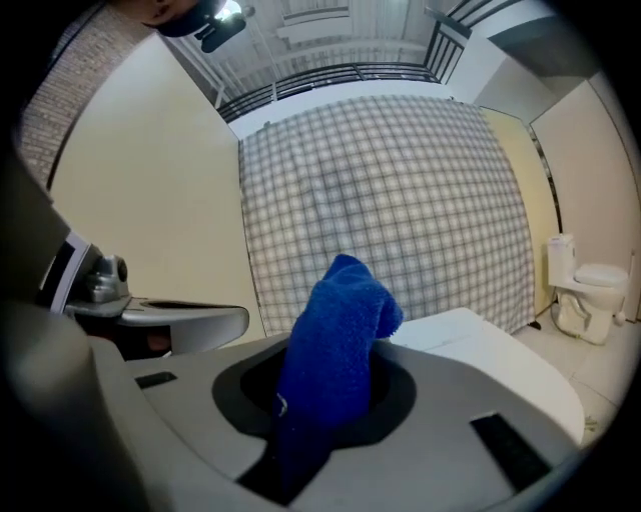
The difference in camera distance, the spot at (246, 220) minus the spot at (415, 259), is eight inches.
The spot at (321, 159) is at a depth of twenty-nine inches.
As far as I can tell, the spot at (232, 173) is thirty-one inches from the camera.
The camera depth at the spot at (427, 151) is twenty-five inches.
Between the spot at (431, 216) and the spot at (415, 259), the distance is nine inches.
